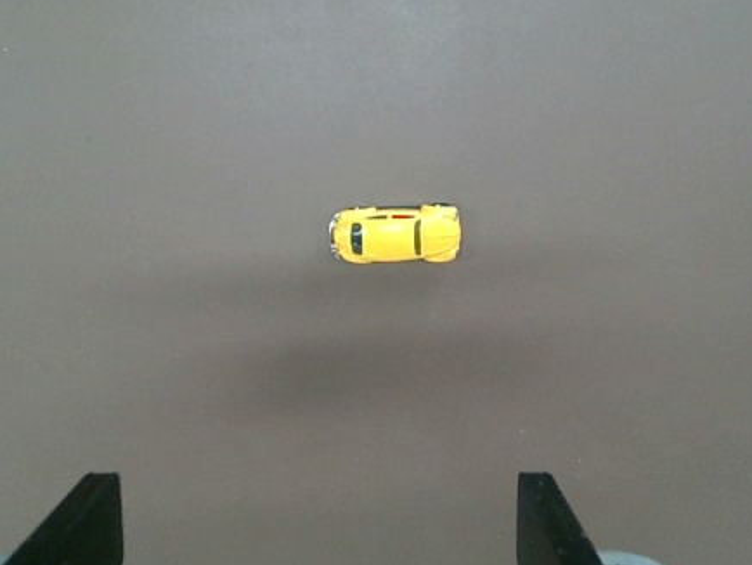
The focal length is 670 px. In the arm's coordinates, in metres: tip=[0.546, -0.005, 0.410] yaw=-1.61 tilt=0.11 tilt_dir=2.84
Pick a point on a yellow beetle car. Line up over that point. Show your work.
Yellow beetle car: pixel (402, 231)
Where the gripper would land: (364, 212)
Gap right in the picture ≈ 0.032 m
Gap up in the picture ≈ -0.014 m
Picture right, in the arm's axes = (cos(yaw), sin(yaw)) = (cos(-1.61), sin(-1.61)) = (-0.039, -0.999)
Picture up, in the arm's axes = (-sin(yaw), cos(yaw)) = (0.999, -0.039)
Move = gap right · picture right + gap up · picture up = 0.032 · (-0.039, -0.999) + (-0.014) · (0.999, -0.039) = (-0.015, -0.031) m
New position = tip + move = (0.546, -0.005) + (-0.015, -0.031) = (0.531, -0.036) m
Length of the move = √((-0.015)² + (-0.031)²) = 0.034 m
Lined up to begin with (within 0.02 m)? 0.034 ≥ 0.02, so no
